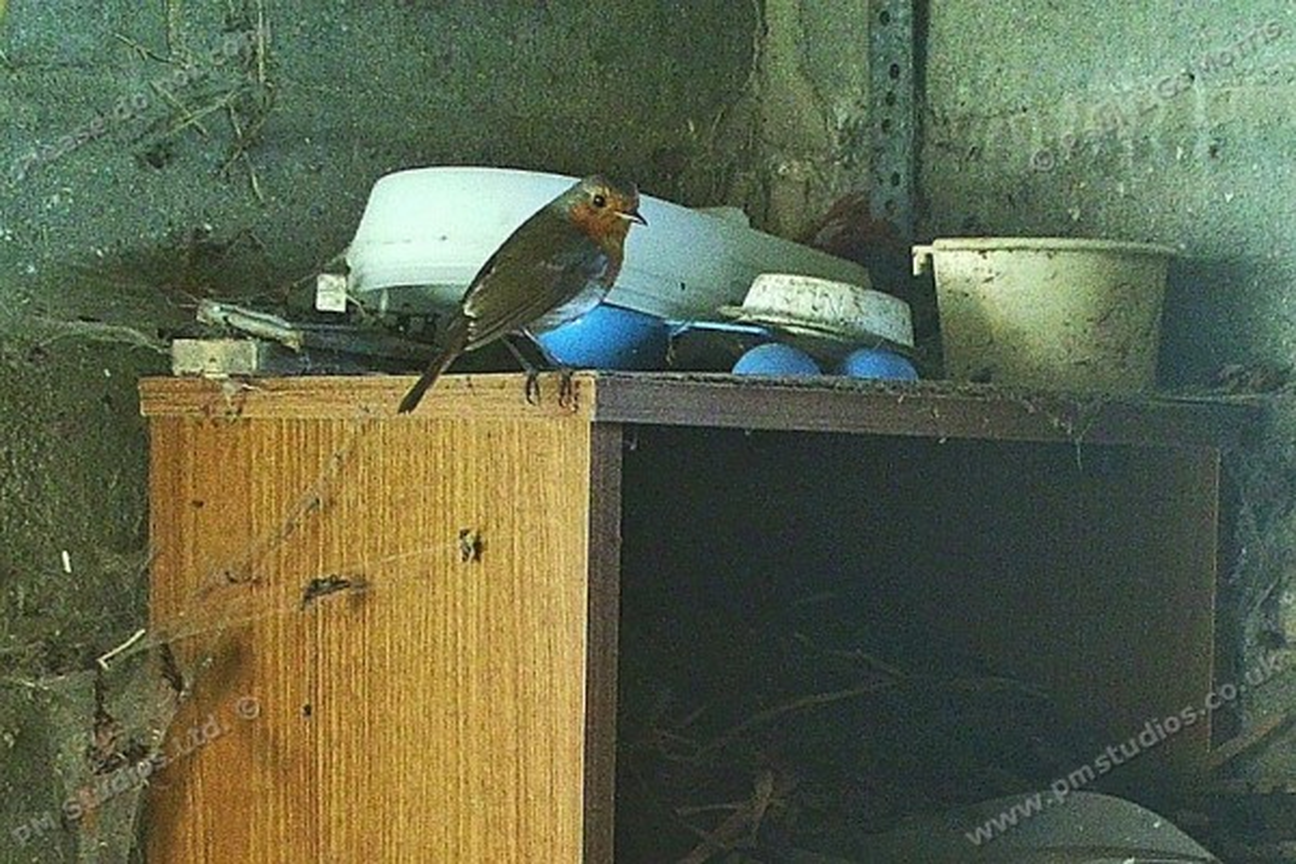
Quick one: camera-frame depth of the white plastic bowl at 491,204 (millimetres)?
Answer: 1148 millimeters.
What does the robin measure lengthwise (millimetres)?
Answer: 130 millimeters.
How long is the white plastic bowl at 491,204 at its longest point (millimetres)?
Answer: 230 millimeters.
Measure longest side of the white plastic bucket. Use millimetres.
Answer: 114 millimeters.
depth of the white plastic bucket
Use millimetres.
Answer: 1180 millimeters.
